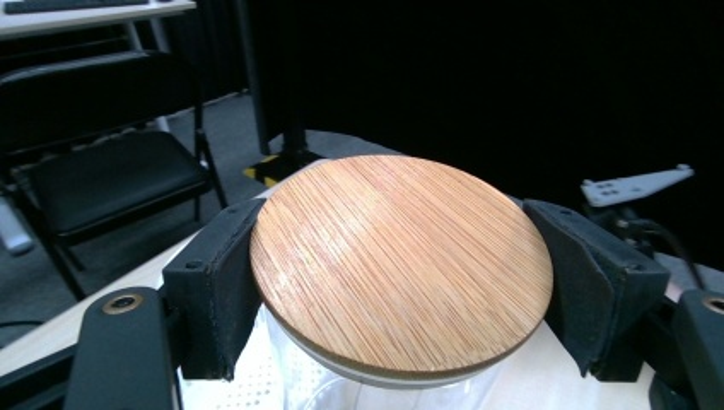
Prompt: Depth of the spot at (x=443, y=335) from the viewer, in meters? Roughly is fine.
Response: 0.06 m

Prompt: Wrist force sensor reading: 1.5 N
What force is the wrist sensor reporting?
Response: 1.5 N

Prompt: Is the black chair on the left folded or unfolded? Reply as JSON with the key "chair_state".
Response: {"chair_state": "unfolded"}

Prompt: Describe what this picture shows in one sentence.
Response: A robot gripper's two dark padded fingers are on either side of a round wooden lid on a clear container above a light table, with a black folding chair in the background.

